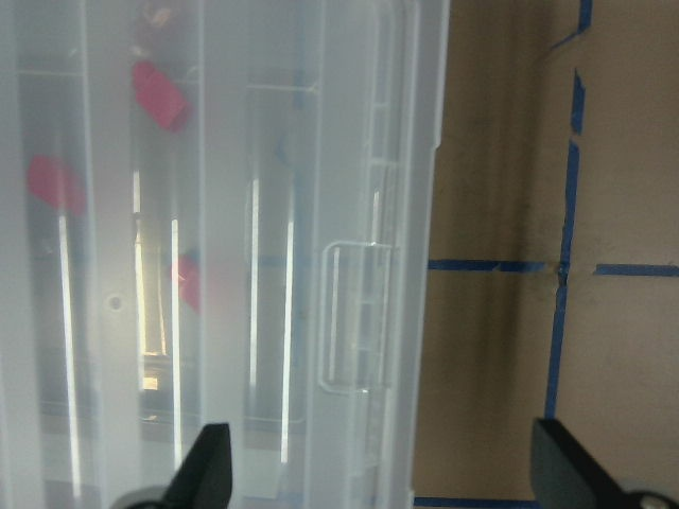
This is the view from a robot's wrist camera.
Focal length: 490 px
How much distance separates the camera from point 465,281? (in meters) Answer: About 0.446 meters
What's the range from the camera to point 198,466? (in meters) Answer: About 0.120 meters
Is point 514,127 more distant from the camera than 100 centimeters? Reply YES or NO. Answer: NO
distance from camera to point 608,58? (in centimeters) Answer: About 41.2 centimeters
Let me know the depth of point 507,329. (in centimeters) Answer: About 45.2 centimeters
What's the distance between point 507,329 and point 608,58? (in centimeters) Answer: About 24.9 centimeters
